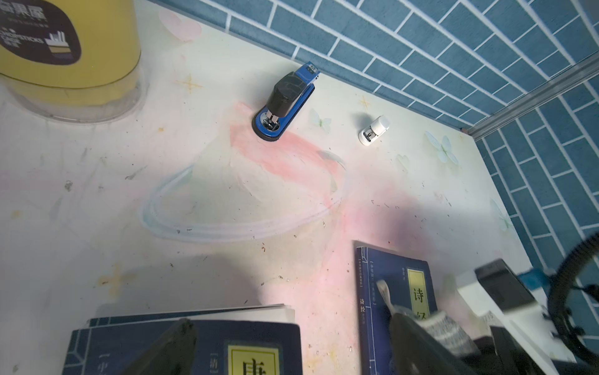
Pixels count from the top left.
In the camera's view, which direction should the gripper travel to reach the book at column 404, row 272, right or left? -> Right
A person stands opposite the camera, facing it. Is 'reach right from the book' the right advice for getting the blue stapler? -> Yes
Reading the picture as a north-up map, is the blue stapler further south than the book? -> No
